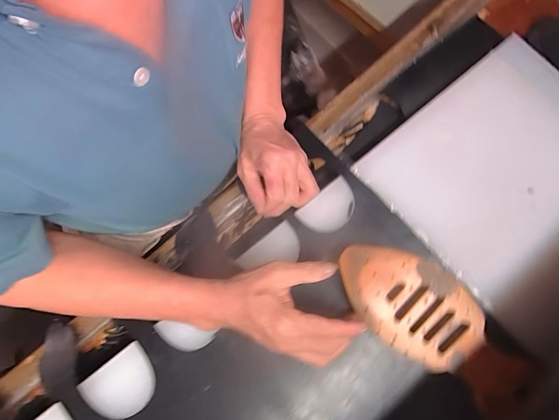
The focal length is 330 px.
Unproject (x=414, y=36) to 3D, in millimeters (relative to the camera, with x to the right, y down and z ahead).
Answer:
(197, -253, 484)

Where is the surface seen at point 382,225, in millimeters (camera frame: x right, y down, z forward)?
(125, 19, 400)

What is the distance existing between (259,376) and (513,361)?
277 mm

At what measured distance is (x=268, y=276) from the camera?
0.344 m

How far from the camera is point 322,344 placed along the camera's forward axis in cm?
33.0

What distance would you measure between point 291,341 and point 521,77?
17.89 inches

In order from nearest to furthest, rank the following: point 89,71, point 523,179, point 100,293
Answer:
1. point 89,71
2. point 100,293
3. point 523,179

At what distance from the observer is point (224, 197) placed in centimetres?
44.8

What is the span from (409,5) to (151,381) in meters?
0.865

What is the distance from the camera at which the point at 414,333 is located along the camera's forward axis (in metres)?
0.357

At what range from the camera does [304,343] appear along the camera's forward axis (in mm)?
326

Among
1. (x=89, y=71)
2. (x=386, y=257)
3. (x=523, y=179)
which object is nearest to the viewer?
(x=89, y=71)

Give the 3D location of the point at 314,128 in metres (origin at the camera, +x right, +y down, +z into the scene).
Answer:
(0.049, -0.113, 0.459)

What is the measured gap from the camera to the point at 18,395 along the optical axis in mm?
409

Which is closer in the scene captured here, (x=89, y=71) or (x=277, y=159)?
(x=89, y=71)

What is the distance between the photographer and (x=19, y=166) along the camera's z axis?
0.225 m

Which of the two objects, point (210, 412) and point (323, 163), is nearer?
point (210, 412)

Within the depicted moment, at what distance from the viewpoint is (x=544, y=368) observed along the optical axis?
34.6 centimetres

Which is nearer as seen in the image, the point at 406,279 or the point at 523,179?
the point at 406,279

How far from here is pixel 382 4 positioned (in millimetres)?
752

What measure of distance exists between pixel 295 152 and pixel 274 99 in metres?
0.091

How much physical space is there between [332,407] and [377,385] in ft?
0.182

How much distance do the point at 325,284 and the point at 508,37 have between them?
0.427m
